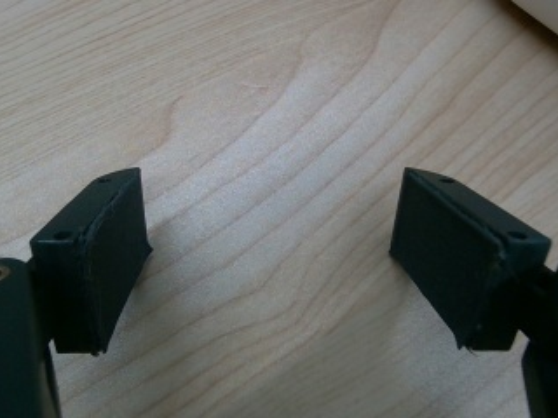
[request] Could you estimate how far the spot at [375, 270] is from the camera?
[reply] 10.5 centimetres.
[request] Of the two, the spot at [464, 138] and the spot at [480, 291], which one is farther back?
[reply] The spot at [464, 138].
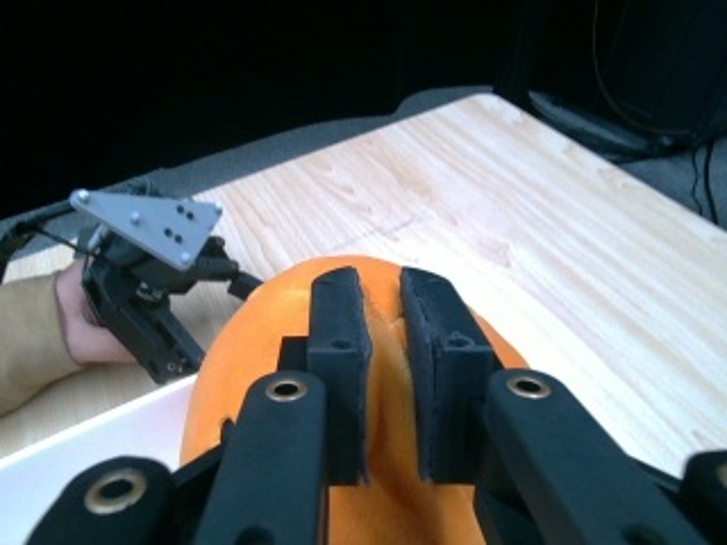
[request] Could you estimate how far the spot at [691, 46] is from the camera?
[reply] 132.7 centimetres.
[request] Of the two, the spot at [448, 121] and the spot at [630, 91], which one is farther back?
[reply] The spot at [630, 91].
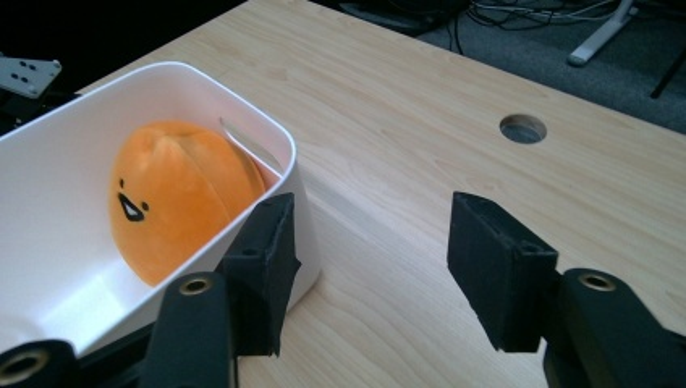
[request] Could you estimate how far the spot at [73, 233] is from the camera?
[reply] 29.7 centimetres.
[request] Of the two, the spot at [261, 29] and the spot at [60, 317], which one is farther back?
[reply] The spot at [261, 29].
